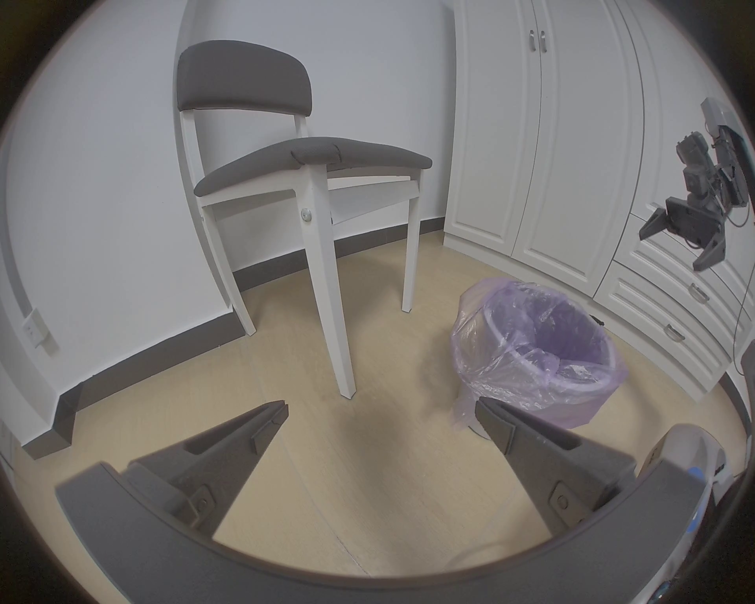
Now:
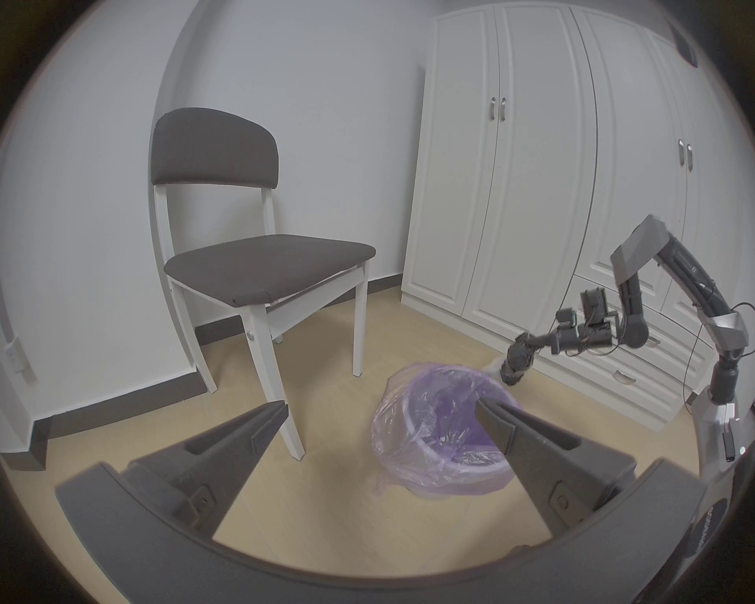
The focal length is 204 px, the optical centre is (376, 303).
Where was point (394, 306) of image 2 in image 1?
[436, 249]
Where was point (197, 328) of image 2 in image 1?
[233, 271]
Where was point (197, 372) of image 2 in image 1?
[234, 312]
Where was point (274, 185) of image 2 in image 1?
[308, 112]
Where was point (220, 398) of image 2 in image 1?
[259, 340]
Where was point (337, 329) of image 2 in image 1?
[381, 269]
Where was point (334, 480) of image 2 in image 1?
[390, 420]
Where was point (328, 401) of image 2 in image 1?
[378, 337]
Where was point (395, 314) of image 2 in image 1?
[438, 256]
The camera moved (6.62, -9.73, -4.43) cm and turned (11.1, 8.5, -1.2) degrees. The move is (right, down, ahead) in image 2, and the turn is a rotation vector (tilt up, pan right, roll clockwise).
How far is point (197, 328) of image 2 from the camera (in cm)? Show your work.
In image 1: (233, 271)
Lens distortion: too large to triangulate
Depth by eye ≈ 65.3 cm
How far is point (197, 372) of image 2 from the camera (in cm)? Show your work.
In image 1: (234, 312)
Lens distortion: too large to triangulate
Depth by eye ≈ 46.8 cm
